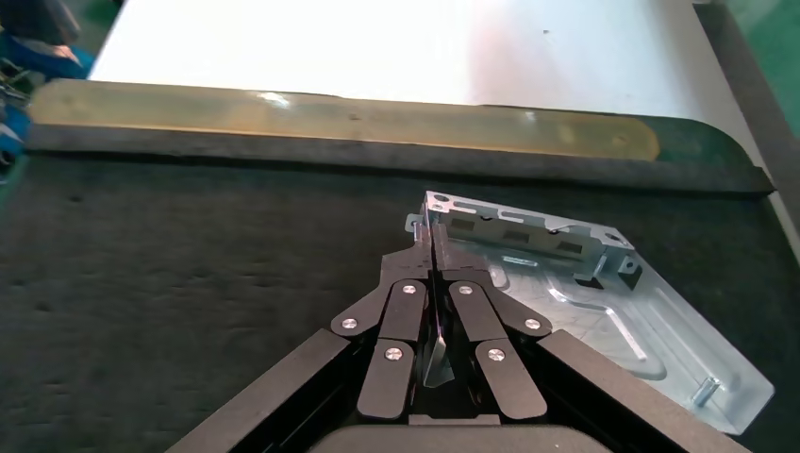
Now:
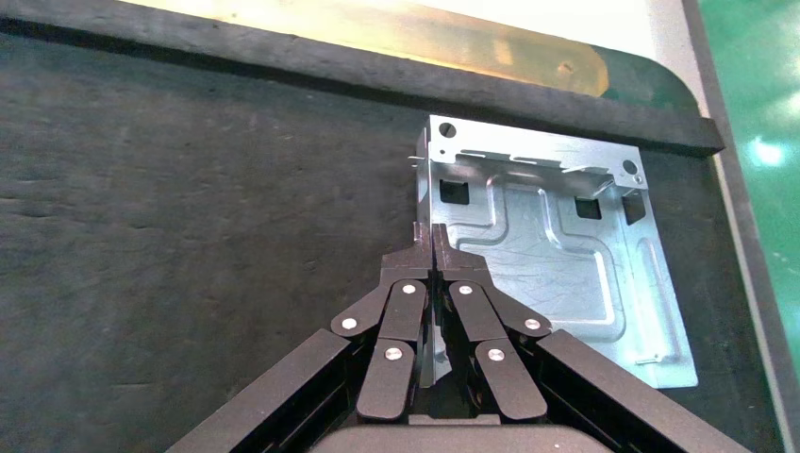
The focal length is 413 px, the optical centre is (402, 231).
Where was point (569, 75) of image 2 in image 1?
[624, 145]
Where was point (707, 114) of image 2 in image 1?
[759, 162]
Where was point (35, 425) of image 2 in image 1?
hidden
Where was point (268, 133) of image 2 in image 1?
[400, 217]
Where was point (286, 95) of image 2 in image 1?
[408, 188]
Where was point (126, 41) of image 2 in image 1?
[300, 164]
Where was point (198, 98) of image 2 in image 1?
[349, 197]
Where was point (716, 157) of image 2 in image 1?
[772, 197]
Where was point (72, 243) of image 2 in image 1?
[283, 306]
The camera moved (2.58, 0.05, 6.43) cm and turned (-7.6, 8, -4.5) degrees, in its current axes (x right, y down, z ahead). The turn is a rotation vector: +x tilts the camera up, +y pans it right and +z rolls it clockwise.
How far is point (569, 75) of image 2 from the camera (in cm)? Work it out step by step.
Match in image 1: (624, 145)
Lens distortion: small
With the camera's turn undone = (624, 145) rotated by (7.6, -8, 4.5) degrees = (568, 109)
Shift in y = 109 - 75 = 34 px
Pixels from centre = 109 - 231 = -122 px
Depth = (focal length × move down - pixels from centre × move ahead) / shift = (413 × 0.05 - (-122) × 6.43) / 34 = (20.65 - (-784.46)) / 34 = 805.11 / 34 = 23.7 cm
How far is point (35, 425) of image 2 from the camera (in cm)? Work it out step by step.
Match in image 1: hidden, so can't triangulate
Depth ≈ 13.3 cm
